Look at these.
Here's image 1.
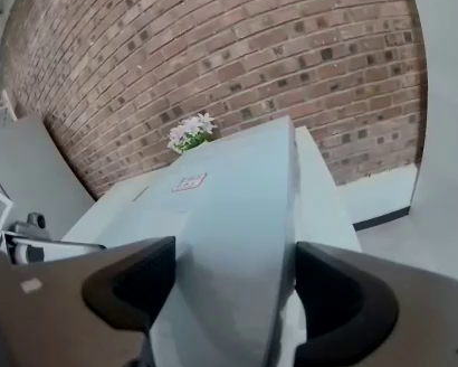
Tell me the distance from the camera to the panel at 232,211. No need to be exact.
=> 11cm.
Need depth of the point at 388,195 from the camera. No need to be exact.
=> 71cm.
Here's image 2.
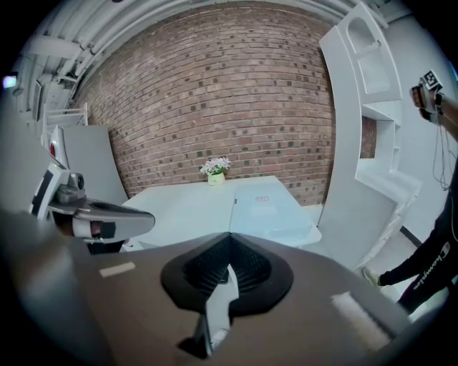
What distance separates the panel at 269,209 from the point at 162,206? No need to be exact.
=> 59cm.
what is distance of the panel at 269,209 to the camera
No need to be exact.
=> 35cm.
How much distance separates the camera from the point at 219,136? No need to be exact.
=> 75cm.
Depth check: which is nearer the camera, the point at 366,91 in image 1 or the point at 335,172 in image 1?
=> The point at 366,91 in image 1.
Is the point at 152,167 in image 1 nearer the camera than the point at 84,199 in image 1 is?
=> Yes.
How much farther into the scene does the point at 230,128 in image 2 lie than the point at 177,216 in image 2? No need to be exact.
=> 25cm.
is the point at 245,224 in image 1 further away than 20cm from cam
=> No.
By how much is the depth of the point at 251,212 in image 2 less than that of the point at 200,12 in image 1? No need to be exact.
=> 6cm.
